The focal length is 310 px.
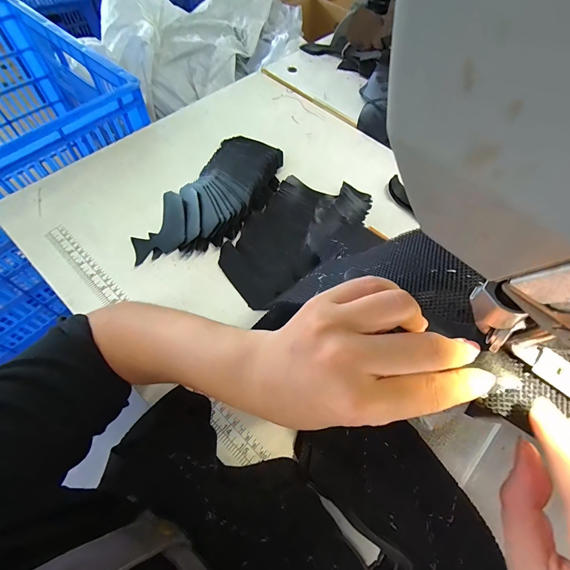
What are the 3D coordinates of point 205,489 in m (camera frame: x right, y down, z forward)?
(-0.072, 0.185, 0.280)

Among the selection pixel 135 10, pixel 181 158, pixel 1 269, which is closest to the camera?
pixel 181 158

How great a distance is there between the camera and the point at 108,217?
44.4 centimetres

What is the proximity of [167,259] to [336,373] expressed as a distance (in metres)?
0.332

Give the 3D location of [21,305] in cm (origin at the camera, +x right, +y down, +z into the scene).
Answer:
(-55.0, 4.3, 64.3)

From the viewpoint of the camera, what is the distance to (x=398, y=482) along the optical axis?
0.285 metres

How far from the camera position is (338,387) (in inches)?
5.35

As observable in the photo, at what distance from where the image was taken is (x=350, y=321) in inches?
5.78

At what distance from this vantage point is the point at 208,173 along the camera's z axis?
46.4cm

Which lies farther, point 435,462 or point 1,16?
point 1,16

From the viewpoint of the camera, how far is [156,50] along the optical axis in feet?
2.448

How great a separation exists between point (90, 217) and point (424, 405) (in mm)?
485

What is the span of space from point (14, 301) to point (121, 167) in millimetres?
398

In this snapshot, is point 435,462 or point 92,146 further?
point 92,146

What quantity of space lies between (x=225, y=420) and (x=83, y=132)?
0.517 metres

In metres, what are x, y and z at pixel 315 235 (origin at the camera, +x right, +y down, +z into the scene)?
(0.040, -0.064, 0.401)

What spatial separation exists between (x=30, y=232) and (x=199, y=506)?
16.42 inches

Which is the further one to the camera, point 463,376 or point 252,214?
point 252,214

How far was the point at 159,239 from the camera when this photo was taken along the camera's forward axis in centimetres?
41.7

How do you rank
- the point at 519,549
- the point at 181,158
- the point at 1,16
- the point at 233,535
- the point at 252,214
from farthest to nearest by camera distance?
the point at 1,16
the point at 181,158
the point at 252,214
the point at 233,535
the point at 519,549

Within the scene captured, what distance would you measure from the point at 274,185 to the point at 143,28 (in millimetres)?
568

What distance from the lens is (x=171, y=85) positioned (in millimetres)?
778

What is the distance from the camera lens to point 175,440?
0.980ft
